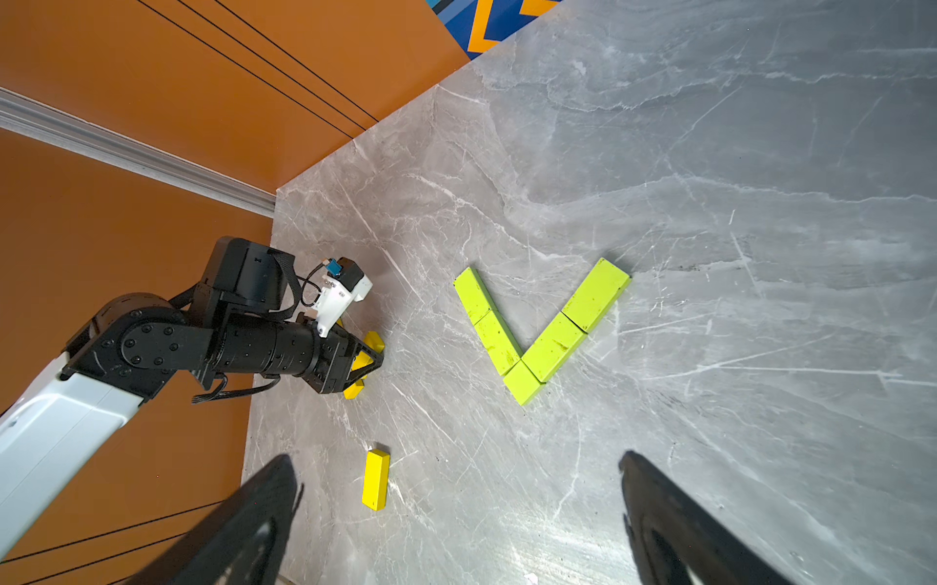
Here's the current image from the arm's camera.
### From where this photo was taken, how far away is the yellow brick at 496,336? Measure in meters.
0.356 m

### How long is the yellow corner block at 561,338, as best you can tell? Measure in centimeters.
6.0 cm

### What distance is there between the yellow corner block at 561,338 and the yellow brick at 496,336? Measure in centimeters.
7.2 cm

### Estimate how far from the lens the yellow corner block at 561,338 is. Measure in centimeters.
31.2 cm

